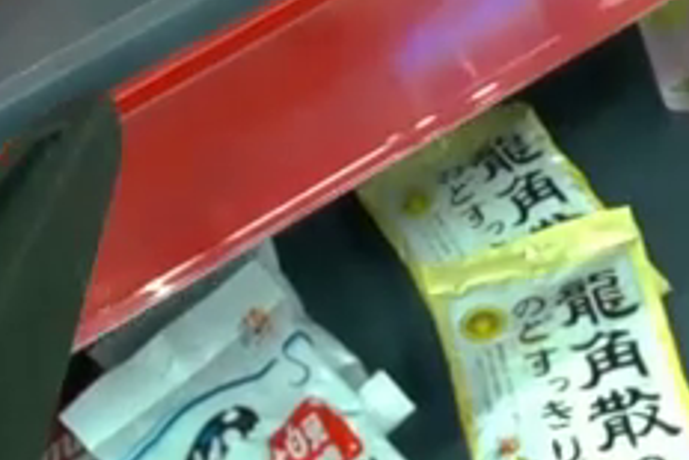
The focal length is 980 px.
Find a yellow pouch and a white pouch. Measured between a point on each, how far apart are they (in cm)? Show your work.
Yellow pouch: at (592, 449), depth ~ 52.1 cm
White pouch: at (230, 425), depth ~ 55.3 cm
Offset in the image plane ~ 19.9 cm
Depth offset = 55.3 - 52.1 = 3.2 cm
Distance = sqrt(offset in the image plane**2 + depth offset**2) = sqrt(19.9**2 + 3.2**2) = 20.2 cm
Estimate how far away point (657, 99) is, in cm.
67.7
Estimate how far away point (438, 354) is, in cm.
59.5
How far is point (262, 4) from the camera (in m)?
0.183
